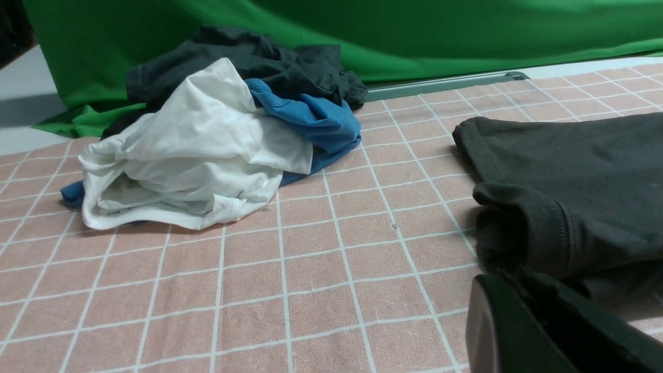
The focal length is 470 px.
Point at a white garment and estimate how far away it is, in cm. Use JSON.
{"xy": [185, 172], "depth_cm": 41.0}
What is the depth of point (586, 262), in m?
0.30
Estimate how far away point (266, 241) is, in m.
0.39
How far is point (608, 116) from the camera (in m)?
0.51
